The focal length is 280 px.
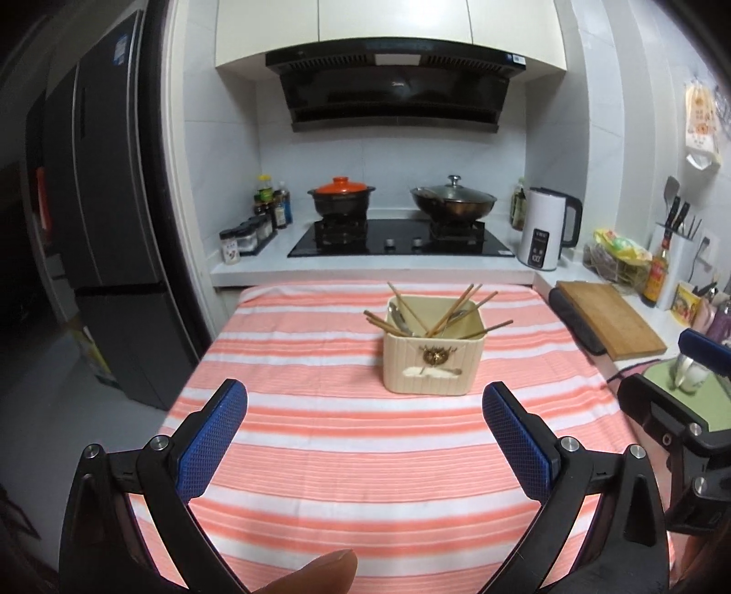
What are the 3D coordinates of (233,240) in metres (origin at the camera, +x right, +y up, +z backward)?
(-0.420, 0.200, -0.834)

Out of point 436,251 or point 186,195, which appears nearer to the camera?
point 186,195

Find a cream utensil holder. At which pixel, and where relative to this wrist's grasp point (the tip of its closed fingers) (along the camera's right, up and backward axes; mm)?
[431, 365], offset (108, -64, -291)

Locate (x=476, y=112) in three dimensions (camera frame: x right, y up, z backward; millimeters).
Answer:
(472, 788, -905)

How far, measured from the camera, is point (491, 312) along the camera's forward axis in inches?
25.91

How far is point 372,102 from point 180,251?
87.4 cm

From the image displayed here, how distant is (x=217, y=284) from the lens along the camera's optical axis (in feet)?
2.74

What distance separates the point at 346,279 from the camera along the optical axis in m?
0.79

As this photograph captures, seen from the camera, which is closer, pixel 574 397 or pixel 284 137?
pixel 574 397

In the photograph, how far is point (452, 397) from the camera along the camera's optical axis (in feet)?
1.47

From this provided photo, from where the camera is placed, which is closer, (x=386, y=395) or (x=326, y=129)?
(x=386, y=395)

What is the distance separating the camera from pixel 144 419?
1.16 metres

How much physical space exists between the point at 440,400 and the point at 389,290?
368 mm

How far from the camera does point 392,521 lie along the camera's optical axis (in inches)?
10.76

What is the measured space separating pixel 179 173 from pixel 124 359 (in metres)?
1.05

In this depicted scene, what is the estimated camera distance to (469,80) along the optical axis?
2.517 ft

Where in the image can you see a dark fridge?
(114, 228)

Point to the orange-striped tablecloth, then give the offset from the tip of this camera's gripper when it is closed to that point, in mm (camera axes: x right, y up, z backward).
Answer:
[365, 457], offset (5, -188, -232)

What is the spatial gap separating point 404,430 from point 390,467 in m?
0.07

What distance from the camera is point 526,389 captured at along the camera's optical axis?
438 millimetres
